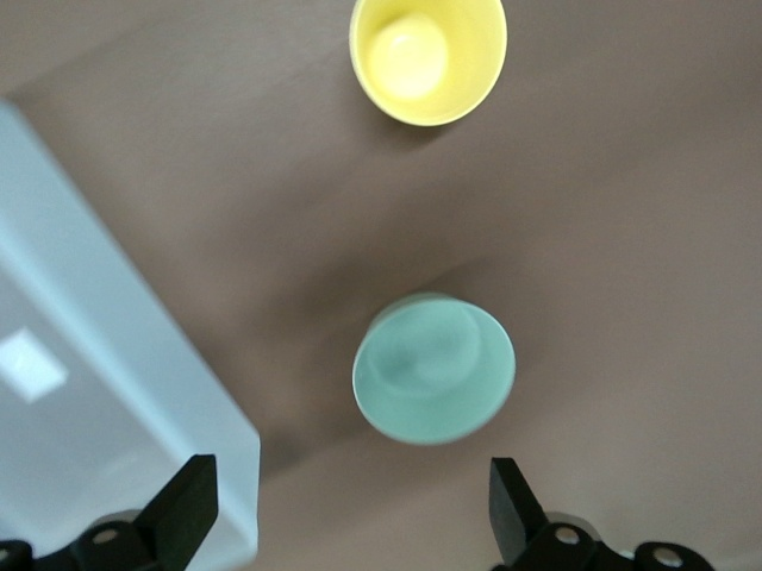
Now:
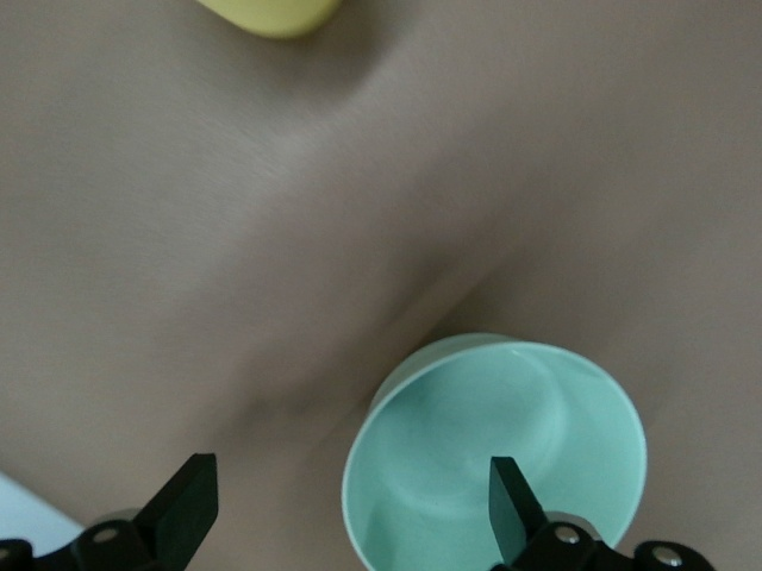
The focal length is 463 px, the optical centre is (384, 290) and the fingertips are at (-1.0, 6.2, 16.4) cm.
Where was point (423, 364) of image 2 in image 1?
[403, 306]
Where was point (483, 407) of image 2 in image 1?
[434, 338]
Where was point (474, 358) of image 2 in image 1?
[434, 307]
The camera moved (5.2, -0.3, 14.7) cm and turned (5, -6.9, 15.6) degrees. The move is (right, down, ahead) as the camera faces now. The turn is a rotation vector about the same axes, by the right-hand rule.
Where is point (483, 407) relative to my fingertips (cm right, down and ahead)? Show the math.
Same point in image 1: (434, 338)
Lens distortion: small
Without the rotation = (434, 338) rotated by (-5, 6.9, -15.6) degrees = (509, 357)
Disparity in y = 357 − 407 = -50 px
Pixels from centre = 357 − 290 = 67 px
Depth = (focal length × move down − pixels from centre × move ahead) / disparity = (463 × (-0.3) − 67 × 14.7) / (-50) = (-138.9 − 984.9) / (-50) = -1123.8 / (-50) = 22.5 cm
Right of the camera = (x − centre x) × depth / focal length = (483 − 384) × 22.5 / 463 = 4.8 cm
Down from the camera = (y − centre y) × depth / focal length = (407 − 290) × 22.5 / 463 = 5.7 cm
From the fingertips = (right, down, depth) − fingertips = (4.8, 5.7, 22.5) − (-1.0, 6.2, 16.4) = (5.8, -0.5, 6.1) cm
Between the fingers? no
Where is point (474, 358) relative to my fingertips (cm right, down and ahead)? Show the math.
Same point in image 1: (434, 307)
Lens distortion: small
Without the rotation = (434, 307) rotated by (-5, 6.9, -15.6) degrees = (500, 326)
Disparity in y = 326 − 358 = -32 px
Pixels from centre = 326 − 290 = 36 px
Depth = (focal length × move down − pixels from centre × move ahead) / disparity = (463 × (-0.3) − 36 × 14.7) / (-32) = (-138.9 − 529.2) / (-32) = -668.1 / (-32) = 20.9 cm
Right of the camera = (x − centre x) × depth / focal length = (474 − 384) × 20.9 / 463 = 4.1 cm
Down from the camera = (y − centre y) × depth / focal length = (358 − 290) × 20.9 / 463 = 3.1 cm
From the fingertips = (right, down, depth) − fingertips = (4.1, 3.1, 20.9) − (-1.0, 6.2, 16.4) = (5.1, -3.1, 4.5) cm
Between the fingers? no
